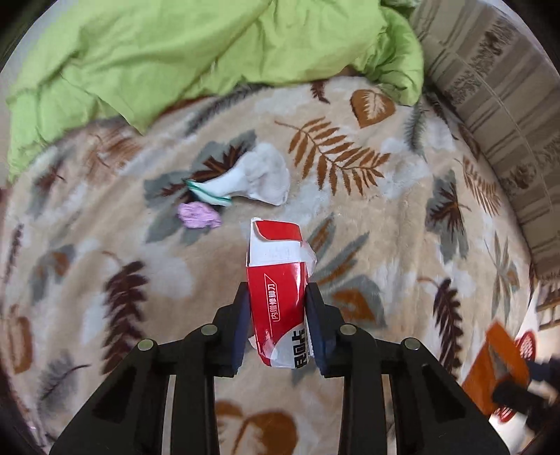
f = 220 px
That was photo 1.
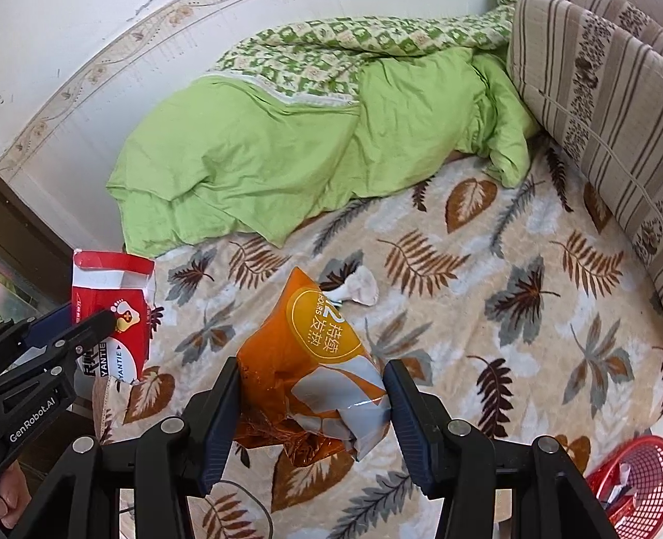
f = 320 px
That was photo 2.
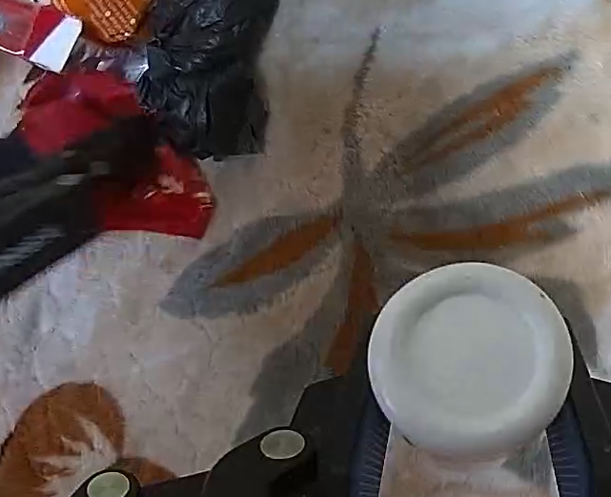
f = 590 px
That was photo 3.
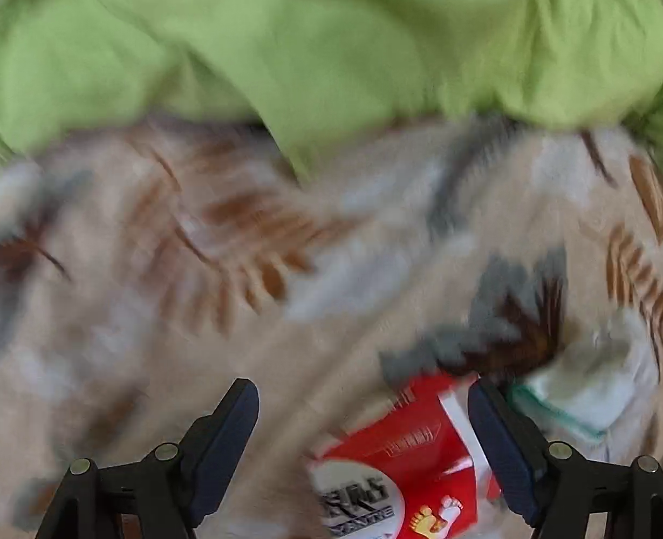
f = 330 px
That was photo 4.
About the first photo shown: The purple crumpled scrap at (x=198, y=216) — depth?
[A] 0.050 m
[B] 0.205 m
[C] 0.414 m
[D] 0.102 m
B
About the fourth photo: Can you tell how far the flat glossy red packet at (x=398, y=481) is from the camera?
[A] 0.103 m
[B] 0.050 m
A
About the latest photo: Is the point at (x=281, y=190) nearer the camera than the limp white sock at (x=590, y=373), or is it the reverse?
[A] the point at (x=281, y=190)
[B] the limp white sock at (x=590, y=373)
B
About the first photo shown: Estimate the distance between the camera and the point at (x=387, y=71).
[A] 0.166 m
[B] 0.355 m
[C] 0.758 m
B
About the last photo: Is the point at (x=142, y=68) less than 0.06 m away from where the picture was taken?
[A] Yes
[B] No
B
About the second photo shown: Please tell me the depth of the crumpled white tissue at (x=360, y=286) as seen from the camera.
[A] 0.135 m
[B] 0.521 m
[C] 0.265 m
B
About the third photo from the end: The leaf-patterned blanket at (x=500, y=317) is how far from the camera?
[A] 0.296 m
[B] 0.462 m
B
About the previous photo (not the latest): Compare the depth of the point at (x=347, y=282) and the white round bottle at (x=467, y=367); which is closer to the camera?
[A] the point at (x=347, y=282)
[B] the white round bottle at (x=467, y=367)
B
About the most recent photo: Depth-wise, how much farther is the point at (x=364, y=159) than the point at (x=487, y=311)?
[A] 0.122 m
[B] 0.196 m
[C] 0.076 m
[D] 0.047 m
D
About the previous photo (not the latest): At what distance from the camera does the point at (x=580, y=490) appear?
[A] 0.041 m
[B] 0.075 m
B
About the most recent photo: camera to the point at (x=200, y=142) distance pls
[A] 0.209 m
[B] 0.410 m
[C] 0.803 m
A
